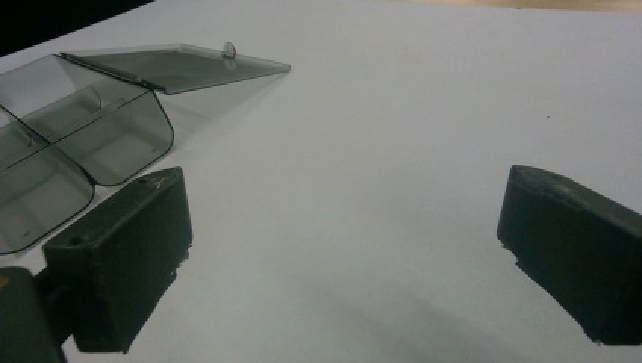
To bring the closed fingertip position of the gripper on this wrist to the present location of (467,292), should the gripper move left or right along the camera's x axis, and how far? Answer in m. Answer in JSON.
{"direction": "right", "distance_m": 0.049}

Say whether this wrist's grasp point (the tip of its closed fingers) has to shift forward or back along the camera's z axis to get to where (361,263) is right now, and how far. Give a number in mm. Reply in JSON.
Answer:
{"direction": "forward", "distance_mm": 33}

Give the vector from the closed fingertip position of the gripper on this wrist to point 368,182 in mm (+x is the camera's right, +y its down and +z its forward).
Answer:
(18, -6, 71)

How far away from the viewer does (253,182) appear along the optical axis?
0.645ft

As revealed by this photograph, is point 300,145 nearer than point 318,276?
No

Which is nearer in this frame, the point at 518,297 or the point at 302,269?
the point at 518,297

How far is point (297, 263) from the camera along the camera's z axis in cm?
15.0

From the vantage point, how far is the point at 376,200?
6.77 inches

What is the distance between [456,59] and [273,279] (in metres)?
0.23

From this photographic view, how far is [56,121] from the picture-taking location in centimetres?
29.2

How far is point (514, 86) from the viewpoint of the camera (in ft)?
0.75

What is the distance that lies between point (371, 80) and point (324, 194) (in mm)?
130

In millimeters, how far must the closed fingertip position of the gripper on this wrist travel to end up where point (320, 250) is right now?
50

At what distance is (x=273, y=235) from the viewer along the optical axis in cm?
16.5

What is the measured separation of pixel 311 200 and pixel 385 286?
0.06m

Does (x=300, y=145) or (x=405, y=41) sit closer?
(x=300, y=145)

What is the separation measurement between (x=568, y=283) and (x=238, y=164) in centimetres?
17.9

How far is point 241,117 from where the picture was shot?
0.835ft

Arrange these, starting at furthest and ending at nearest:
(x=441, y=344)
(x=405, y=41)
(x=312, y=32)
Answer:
(x=312, y=32) > (x=405, y=41) > (x=441, y=344)

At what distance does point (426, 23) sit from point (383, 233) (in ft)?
0.89

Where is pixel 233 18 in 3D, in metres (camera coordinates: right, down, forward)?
(-0.120, -0.225, 0.453)

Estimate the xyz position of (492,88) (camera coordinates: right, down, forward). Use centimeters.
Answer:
(12.3, -6.6, 23.3)

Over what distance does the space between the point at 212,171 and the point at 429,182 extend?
131 millimetres

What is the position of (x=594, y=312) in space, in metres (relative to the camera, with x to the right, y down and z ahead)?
(0.056, 0.027, 0.067)

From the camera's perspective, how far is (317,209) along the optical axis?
0.17m

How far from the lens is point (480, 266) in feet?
0.45

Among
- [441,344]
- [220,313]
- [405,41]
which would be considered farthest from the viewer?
[405,41]
